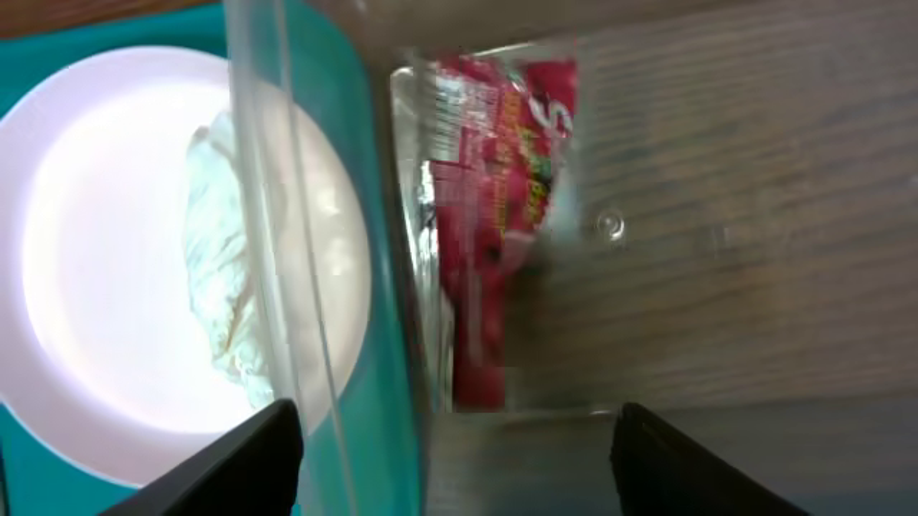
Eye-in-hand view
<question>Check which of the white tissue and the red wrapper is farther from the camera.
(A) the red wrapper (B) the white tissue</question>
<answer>B</answer>
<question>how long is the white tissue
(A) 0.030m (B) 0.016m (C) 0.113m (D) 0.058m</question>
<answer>C</answer>
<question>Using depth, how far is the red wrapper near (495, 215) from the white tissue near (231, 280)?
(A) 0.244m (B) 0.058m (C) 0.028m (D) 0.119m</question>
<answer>D</answer>
